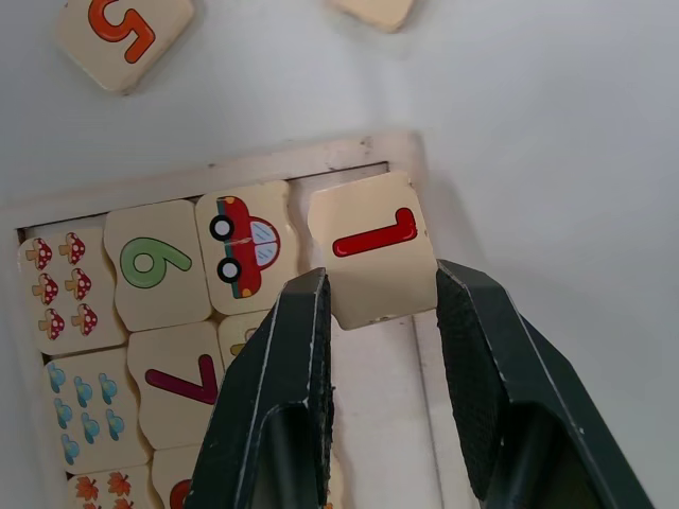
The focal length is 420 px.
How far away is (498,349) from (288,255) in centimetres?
6.5

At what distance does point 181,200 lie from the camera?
11.8 cm

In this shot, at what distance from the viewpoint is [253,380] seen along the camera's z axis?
0.209ft

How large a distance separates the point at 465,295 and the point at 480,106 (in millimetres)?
61

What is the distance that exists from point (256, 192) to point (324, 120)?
0.091 feet

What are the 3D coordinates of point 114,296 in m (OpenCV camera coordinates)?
(-0.066, 0.013, 0.121)

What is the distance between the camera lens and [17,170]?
4.89 inches

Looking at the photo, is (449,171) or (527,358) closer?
(527,358)

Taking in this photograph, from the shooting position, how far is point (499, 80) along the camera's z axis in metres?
0.112

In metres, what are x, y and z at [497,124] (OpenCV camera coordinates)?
(0.043, -0.035, 0.113)

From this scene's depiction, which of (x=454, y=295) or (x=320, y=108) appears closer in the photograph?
(x=454, y=295)

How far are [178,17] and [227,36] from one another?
1.4 centimetres

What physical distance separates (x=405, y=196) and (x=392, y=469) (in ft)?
0.263

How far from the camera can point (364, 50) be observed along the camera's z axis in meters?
0.114

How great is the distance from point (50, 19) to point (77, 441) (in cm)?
12.7

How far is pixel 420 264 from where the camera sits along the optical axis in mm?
95

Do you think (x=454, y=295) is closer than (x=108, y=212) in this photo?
Yes

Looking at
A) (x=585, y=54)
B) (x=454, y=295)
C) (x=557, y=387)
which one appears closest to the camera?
(x=557, y=387)

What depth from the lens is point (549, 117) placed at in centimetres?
11.2

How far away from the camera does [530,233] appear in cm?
11.5

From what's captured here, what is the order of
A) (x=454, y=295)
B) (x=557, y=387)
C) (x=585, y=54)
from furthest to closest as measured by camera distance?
(x=585, y=54), (x=454, y=295), (x=557, y=387)

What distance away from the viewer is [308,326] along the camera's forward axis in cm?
7.3

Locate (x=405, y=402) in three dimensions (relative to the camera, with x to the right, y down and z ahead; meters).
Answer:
(0.019, 0.043, 0.119)
